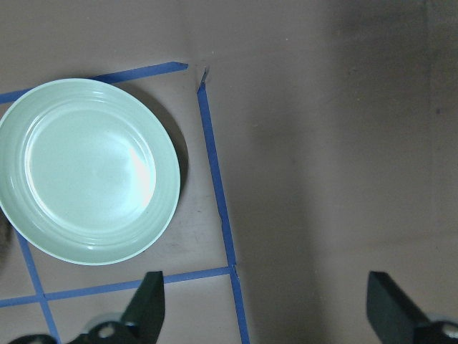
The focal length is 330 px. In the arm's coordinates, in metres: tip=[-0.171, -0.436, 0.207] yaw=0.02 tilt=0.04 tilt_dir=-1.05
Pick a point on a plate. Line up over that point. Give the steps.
Plate: pixel (86, 173)
Spot straight below the gripper: (239, 196)
Gap right in the image ≈ -0.167 m
Gap up in the image ≈ 0.030 m
Image right, in the arm's axes = (cos(yaw), sin(yaw)) = (cos(0.02), sin(0.02)) = (1.000, 0.020)
Image up, in the arm's axes = (-sin(yaw), cos(yaw)) = (-0.020, 1.000)
Move = gap right * image right + gap up * image up = -0.167 * (1.000, 0.020) + 0.030 * (-0.020, 1.000) = (-0.168, 0.027) m
Target = tip + move = (-0.171, -0.436) + (-0.168, 0.027) = (-0.339, -0.409) m
Distance to move = sqrt((-0.168)^2 + 0.027^2) = 0.170 m
Lined up already (within 0.02 m)? 0.170 >= 0.02, so no
